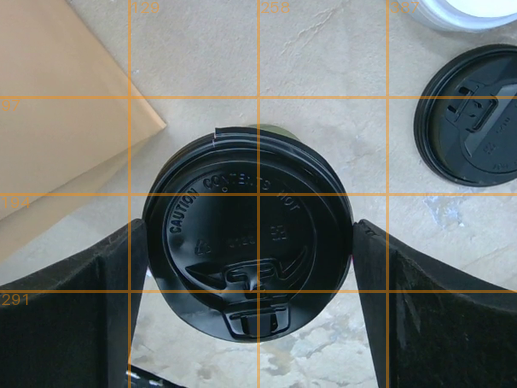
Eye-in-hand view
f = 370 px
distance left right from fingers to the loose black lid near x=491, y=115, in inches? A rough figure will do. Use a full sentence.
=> The TCP must translate sideways to align with the loose black lid near x=491, y=115, by 6 inches to the right.
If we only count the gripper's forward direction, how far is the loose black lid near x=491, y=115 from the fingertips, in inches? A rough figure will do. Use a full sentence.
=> The forward distance from the fingertips along the approach axis to the loose black lid near x=491, y=115 is 4 inches.
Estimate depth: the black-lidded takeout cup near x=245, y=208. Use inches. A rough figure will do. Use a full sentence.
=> The distance between the lens and the black-lidded takeout cup near x=245, y=208 is 5 inches.
